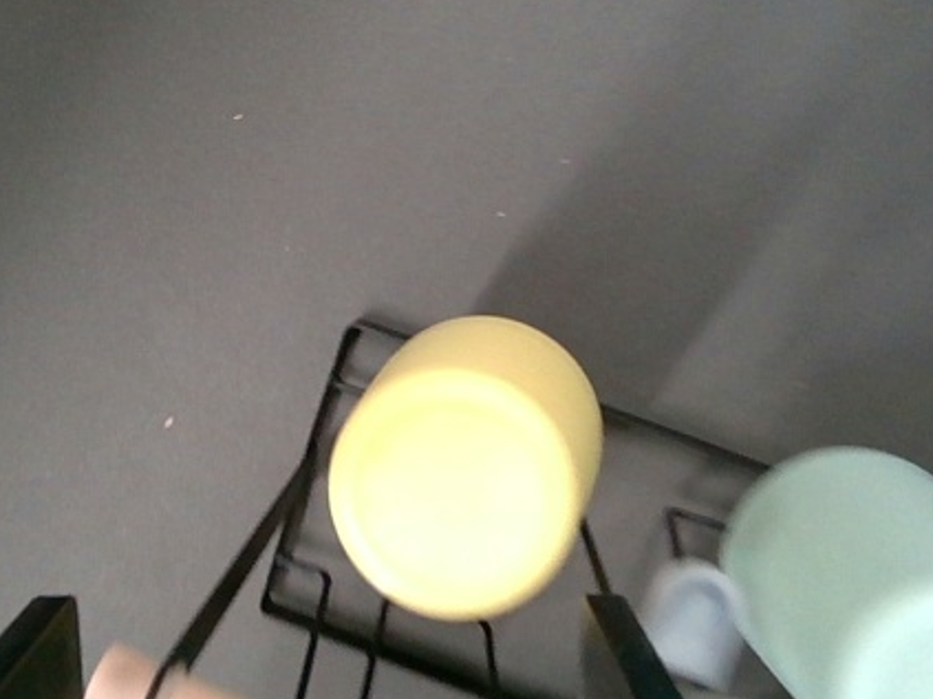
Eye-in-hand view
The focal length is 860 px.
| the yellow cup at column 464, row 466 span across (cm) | 5 |
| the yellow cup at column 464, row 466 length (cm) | 8 |
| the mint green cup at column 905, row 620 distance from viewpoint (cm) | 18 |
